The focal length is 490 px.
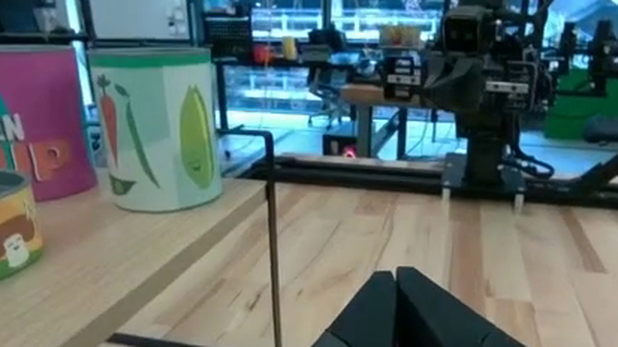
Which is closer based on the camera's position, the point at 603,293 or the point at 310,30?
the point at 603,293

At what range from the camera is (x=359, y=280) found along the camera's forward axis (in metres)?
0.489

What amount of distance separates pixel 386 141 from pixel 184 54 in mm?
2886

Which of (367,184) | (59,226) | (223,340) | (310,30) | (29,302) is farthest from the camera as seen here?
(310,30)

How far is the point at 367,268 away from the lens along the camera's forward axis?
1.687 ft

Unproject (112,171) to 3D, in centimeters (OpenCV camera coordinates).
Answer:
(-10.4, -0.1, 26.9)

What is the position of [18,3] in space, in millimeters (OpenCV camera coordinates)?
(-2423, -1415, 4344)

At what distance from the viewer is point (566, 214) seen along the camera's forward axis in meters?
0.651

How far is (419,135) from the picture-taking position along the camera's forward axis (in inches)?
132.83

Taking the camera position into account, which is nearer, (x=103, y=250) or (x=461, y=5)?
(x=103, y=250)

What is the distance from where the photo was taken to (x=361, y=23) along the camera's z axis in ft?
14.866

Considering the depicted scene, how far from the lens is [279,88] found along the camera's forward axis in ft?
16.394

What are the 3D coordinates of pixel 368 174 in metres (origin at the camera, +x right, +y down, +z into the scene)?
(0.102, 0.002, 0.813)

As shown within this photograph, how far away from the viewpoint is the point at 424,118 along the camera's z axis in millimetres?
3364

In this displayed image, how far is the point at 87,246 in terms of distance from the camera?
22.9 centimetres

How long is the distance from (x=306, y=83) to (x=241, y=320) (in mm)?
4437

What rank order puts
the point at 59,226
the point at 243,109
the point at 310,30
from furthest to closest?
1. the point at 243,109
2. the point at 310,30
3. the point at 59,226

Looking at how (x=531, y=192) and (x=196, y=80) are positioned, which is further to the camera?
(x=531, y=192)

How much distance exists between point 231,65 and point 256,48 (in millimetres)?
292

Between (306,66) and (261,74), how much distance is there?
55.3 cm

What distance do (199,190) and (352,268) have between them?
0.278 meters

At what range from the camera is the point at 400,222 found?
63.5 cm

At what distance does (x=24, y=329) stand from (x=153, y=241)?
0.243 feet
